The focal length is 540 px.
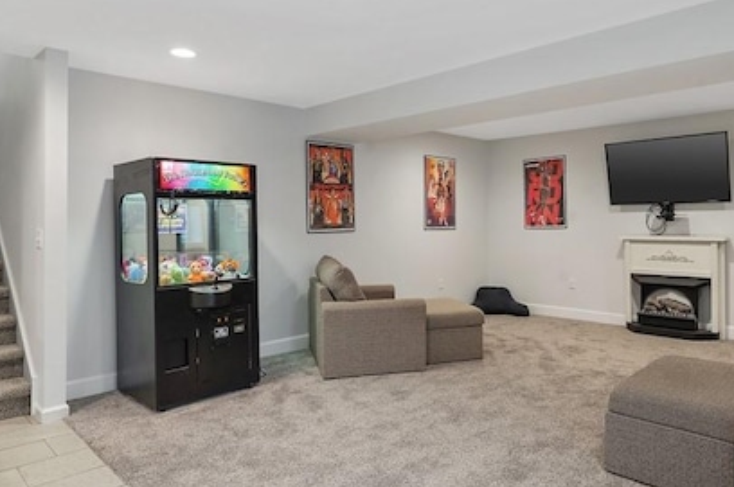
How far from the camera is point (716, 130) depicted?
5247 mm

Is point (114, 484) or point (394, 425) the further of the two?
point (394, 425)

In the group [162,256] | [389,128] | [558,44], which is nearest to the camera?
[558,44]

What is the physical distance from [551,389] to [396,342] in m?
1.26

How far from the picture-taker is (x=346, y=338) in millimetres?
4367

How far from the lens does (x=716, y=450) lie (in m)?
2.26

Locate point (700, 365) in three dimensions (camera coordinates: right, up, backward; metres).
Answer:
(1.83, -0.67, -2.83)

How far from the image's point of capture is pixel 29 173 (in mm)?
3954

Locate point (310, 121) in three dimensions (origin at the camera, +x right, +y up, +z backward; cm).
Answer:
(-54, 120, -535)

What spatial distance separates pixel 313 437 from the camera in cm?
326

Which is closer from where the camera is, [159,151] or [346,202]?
[159,151]

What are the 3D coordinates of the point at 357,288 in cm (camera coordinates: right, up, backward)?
(-7, -37, -458)

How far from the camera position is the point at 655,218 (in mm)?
5736

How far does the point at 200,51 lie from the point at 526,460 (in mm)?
3150

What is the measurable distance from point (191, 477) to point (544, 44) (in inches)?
125

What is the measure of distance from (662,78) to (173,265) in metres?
3.39

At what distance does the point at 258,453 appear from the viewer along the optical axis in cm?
307

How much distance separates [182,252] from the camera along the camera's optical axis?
13.2 ft

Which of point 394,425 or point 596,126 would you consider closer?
point 394,425

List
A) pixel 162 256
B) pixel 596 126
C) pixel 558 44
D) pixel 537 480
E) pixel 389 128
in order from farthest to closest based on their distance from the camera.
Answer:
pixel 596 126 > pixel 389 128 > pixel 162 256 > pixel 558 44 > pixel 537 480

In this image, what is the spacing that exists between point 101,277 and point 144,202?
0.85 m

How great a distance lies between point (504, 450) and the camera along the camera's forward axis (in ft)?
9.67

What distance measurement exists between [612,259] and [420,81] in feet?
11.4
